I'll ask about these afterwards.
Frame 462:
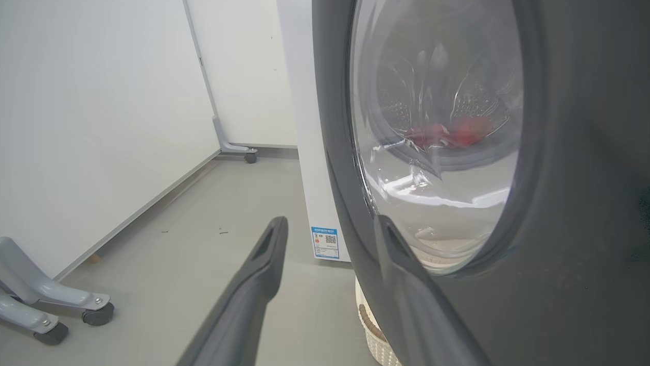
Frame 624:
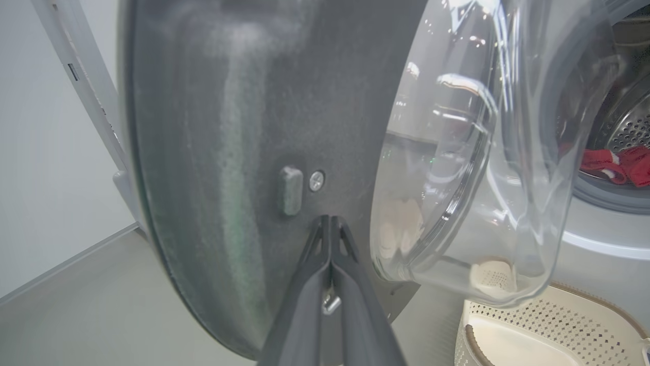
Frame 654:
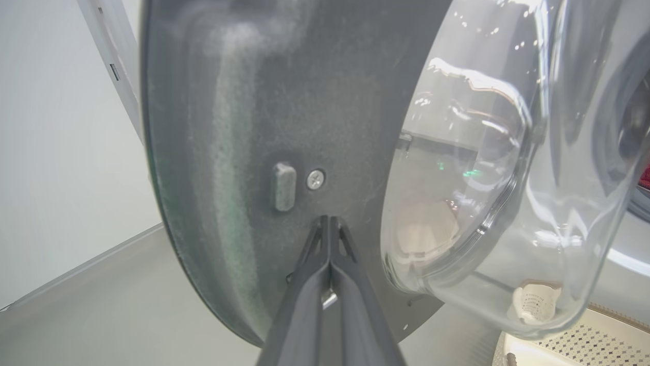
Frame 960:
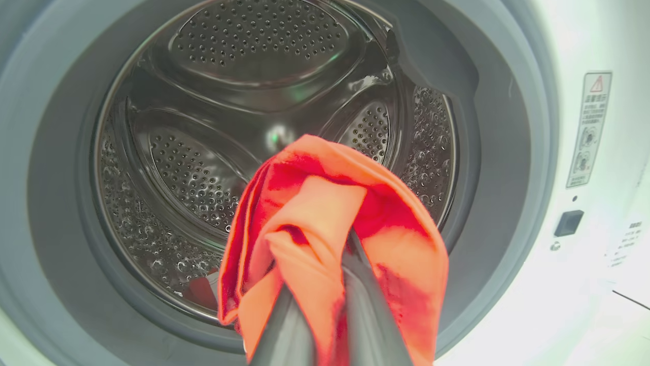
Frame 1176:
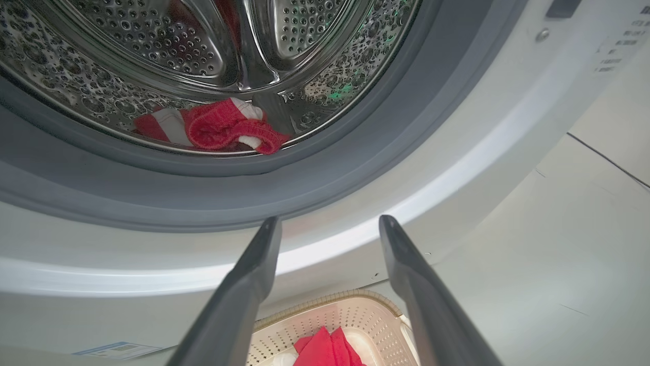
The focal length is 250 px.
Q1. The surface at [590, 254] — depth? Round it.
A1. Approx. 21 in.

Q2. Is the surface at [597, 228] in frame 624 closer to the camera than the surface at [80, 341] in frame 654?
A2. Yes.

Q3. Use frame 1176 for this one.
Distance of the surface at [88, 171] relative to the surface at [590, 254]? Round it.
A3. Approx. 33 in.

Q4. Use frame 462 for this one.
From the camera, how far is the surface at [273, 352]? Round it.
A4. Approx. 19 in.

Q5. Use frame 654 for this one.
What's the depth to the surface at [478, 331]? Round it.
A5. Approx. 19 in.

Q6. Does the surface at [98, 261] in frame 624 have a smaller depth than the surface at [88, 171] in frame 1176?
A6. No.

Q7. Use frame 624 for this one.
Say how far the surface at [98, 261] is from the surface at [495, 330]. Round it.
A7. Approx. 38 in.

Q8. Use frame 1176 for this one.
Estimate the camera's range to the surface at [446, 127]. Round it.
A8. Approx. 7 in.

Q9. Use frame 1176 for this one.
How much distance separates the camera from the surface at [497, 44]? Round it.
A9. Approx. 5 in.

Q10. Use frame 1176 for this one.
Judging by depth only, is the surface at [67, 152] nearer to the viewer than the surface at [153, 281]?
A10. Yes.

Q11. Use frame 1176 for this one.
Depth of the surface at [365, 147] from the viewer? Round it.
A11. Approx. 8 in.

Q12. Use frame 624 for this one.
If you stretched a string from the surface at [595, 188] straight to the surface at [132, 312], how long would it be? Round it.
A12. Approx. 35 in.

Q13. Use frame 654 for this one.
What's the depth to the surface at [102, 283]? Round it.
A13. Approx. 24 in.

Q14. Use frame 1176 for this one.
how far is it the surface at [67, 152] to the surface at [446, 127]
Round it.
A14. Approx. 10 in.

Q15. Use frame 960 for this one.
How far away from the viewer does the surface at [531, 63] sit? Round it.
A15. Approx. 4 in.

